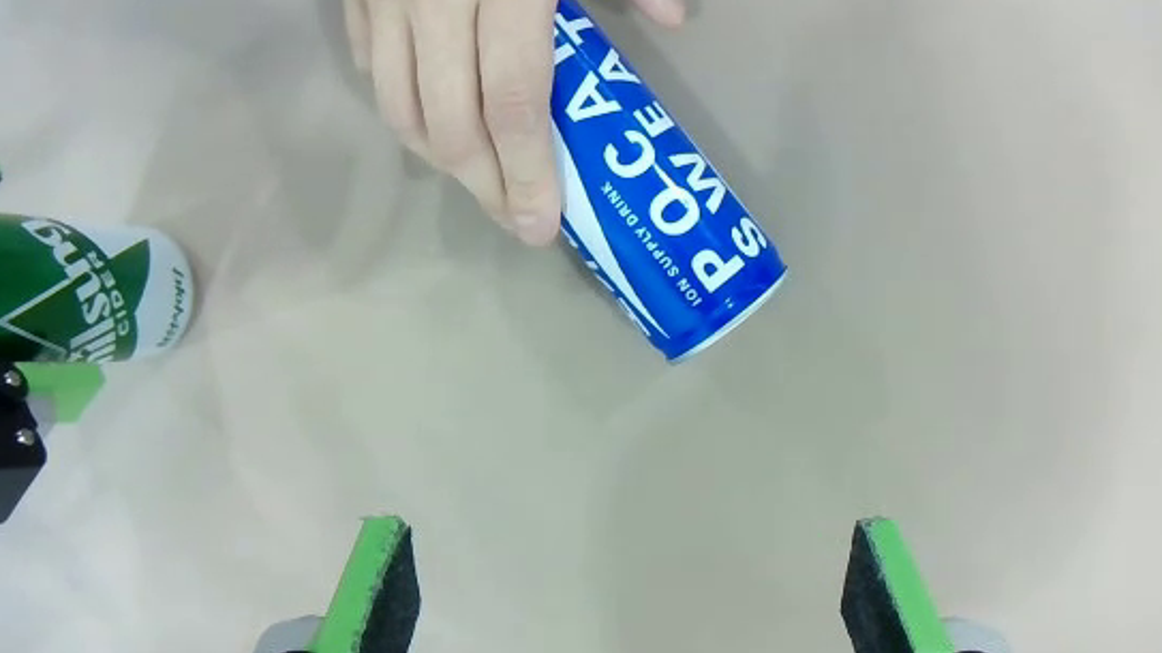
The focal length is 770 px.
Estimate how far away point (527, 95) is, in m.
0.211
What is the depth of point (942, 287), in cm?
28.4
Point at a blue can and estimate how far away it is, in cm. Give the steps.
Position in the image: (653, 219)
Opposite edges: (553, 93), (736, 325)
Size in pixels = sqrt((736 - 553)^2 + (325 - 93)^2) = 295 px
Physical size ≈ 8.9 cm
Depth = focal length * physical size / size in pixels = 770 * 8.9 / 295 = 23.2 cm
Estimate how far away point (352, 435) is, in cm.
28.0
